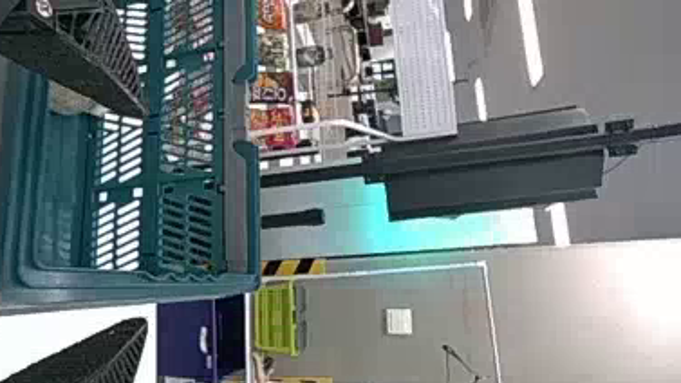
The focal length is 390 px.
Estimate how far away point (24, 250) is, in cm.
17.2
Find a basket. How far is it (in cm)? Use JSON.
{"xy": [280, 297], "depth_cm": 188.9}
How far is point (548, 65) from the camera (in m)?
3.616
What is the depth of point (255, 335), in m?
1.881
